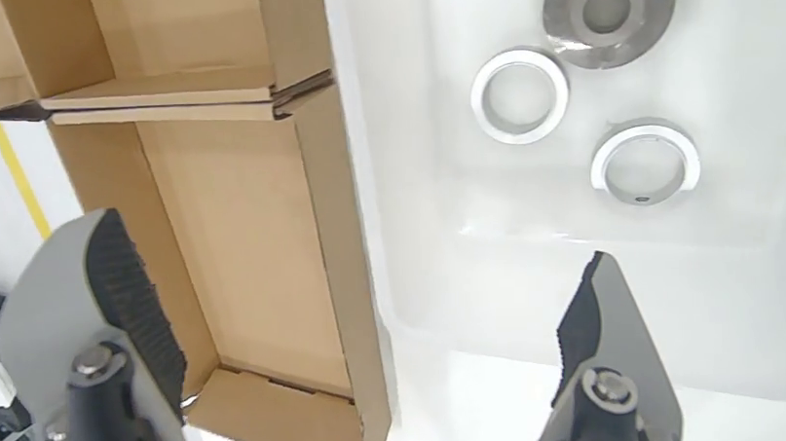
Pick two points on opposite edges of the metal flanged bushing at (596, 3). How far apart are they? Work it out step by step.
Actual size ≈ 5.4 cm
Endpoints: (544, 3), (674, 3)
Size in pixels = 674 − 544 = 130 px
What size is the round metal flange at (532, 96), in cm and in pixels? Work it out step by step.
Actual size ≈ 4.8 cm
Endpoints: (470, 96), (568, 96)
Size in pixels = 568 − 470 = 98 px
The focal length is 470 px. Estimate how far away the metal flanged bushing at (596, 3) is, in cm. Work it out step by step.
Distance = focal length × actual size ÷ size in pixels = 470 × 5.4 ÷ 130 = 19.5 cm
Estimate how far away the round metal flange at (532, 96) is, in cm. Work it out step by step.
Distance = focal length × actual size ÷ size in pixels = 470 × 4.8 ÷ 98 = 23.0 cm
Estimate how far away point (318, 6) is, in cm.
26.6
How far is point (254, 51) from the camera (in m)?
0.310
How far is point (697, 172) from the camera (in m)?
0.221
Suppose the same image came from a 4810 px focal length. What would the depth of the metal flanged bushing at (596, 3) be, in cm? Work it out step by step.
Distance = focal length × actual size ÷ size in pixels = 4810 × 5.4 ÷ 130 = 199.8 cm
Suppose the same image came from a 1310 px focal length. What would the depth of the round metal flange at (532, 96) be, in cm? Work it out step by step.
Distance = focal length × actual size ÷ size in pixels = 1310 × 4.8 ÷ 98 = 64.2 cm
